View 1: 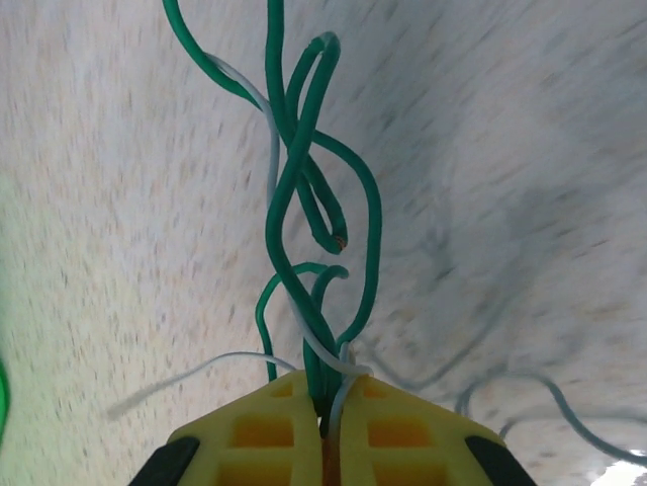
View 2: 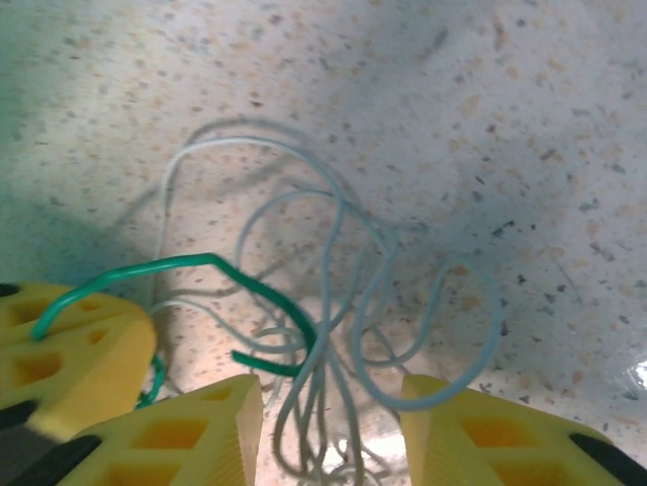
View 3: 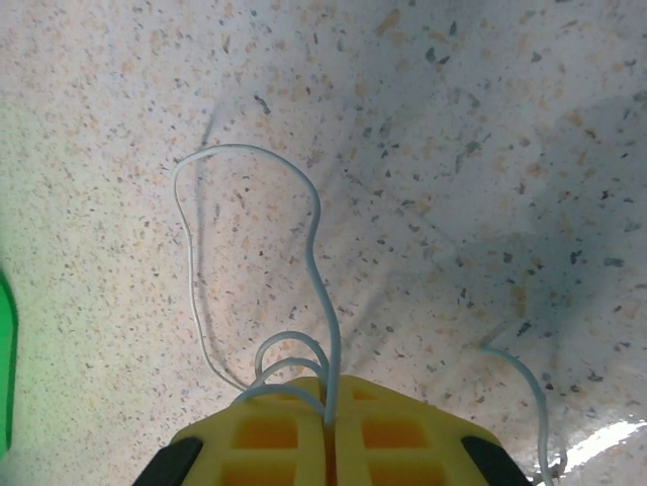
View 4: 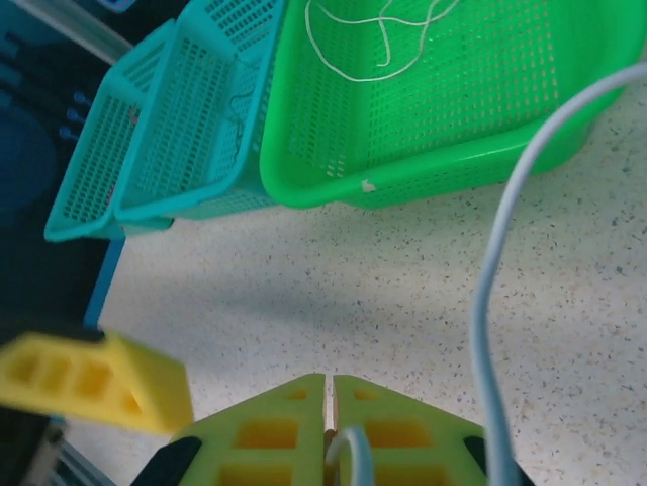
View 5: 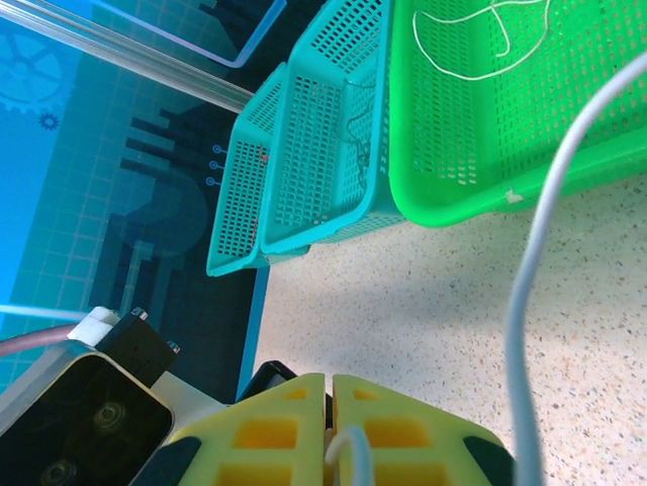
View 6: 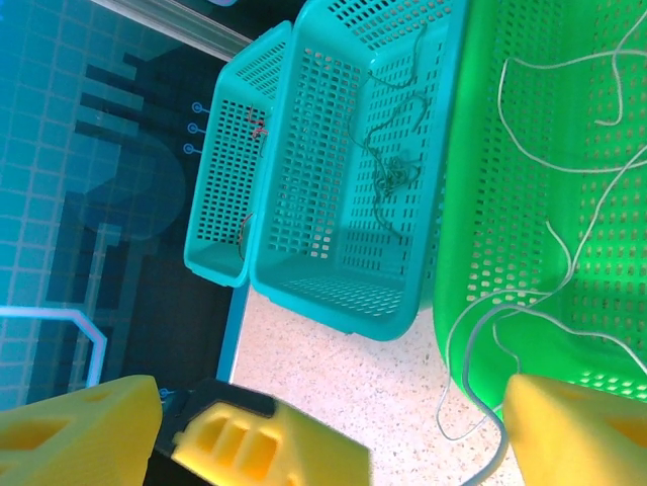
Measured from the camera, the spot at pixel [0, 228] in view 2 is 17 cm away.
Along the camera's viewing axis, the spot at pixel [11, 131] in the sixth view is 55 cm out.
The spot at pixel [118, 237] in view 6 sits 65 cm from the camera.
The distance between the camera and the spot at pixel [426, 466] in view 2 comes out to 7 cm.
